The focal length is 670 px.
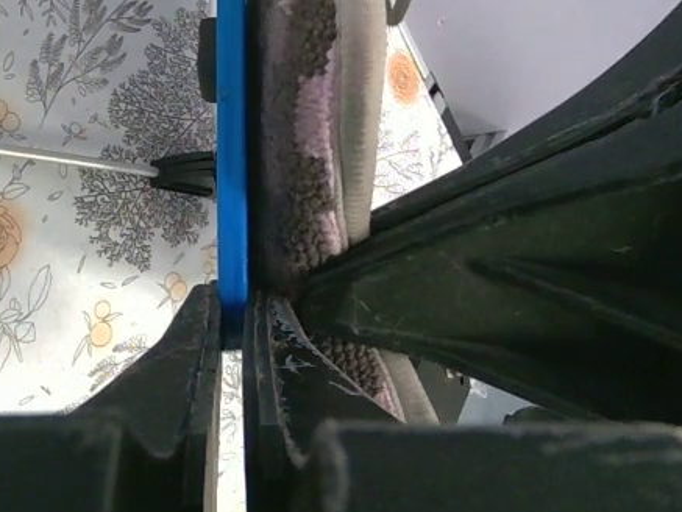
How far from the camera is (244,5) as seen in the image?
0.359ft

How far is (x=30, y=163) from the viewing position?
0.265 meters

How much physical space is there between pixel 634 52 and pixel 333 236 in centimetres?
7.1

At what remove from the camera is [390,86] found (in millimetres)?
483

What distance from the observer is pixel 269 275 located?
0.134m

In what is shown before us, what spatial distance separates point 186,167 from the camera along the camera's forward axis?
32.4 cm

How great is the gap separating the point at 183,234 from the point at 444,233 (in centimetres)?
22.6

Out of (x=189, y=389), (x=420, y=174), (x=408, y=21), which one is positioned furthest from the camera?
(x=408, y=21)

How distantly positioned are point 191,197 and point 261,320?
0.756 feet

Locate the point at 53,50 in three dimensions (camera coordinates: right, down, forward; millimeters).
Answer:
(-125, -89, 274)

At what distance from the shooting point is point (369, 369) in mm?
141

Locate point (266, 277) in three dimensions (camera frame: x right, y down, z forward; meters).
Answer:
(-0.015, 0.004, 0.135)

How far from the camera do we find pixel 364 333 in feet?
0.451

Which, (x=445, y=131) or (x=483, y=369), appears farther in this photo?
(x=445, y=131)

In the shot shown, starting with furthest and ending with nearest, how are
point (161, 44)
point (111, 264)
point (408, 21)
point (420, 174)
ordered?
point (408, 21)
point (420, 174)
point (161, 44)
point (111, 264)

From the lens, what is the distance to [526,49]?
558mm

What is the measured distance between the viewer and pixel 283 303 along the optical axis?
0.128 meters

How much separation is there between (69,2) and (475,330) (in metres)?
0.240

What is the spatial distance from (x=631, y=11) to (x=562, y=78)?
0.244ft

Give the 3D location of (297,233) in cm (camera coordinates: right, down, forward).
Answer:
(-0.9, -0.4, 12.6)

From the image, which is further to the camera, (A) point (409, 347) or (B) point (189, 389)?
(A) point (409, 347)

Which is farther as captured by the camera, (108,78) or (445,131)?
(445,131)

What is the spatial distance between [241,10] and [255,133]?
0.071 ft
